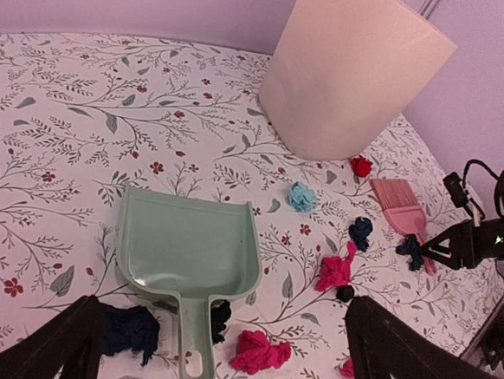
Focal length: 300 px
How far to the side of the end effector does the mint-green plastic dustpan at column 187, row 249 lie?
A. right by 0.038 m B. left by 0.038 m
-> B.
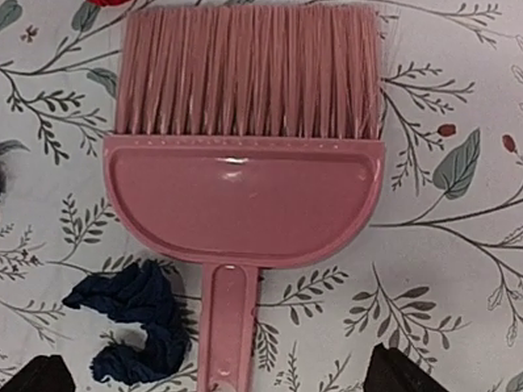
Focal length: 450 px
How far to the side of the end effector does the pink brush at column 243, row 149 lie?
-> Right by 0.013 m
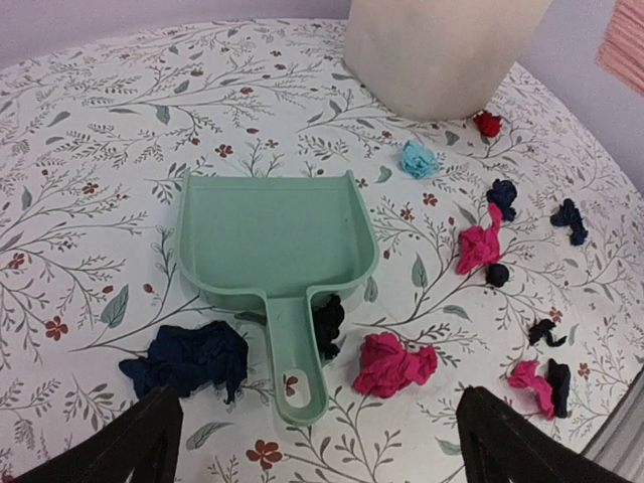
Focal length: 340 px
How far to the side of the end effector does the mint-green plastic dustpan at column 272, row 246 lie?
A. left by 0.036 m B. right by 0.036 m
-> A.
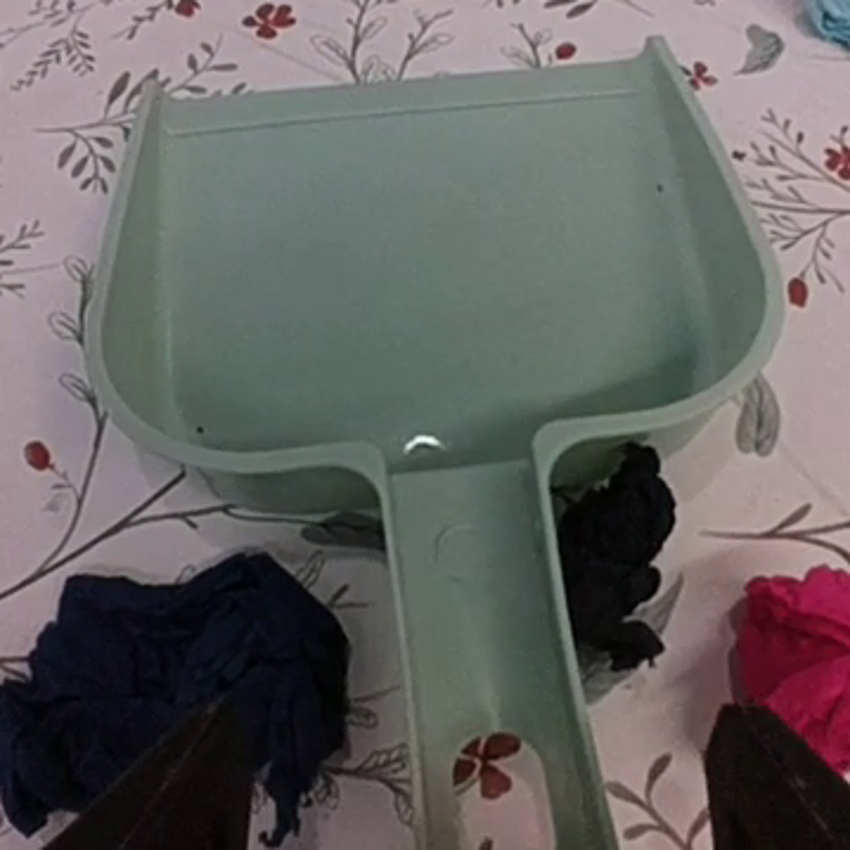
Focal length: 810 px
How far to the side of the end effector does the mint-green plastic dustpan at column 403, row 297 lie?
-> Left by 0.017 m
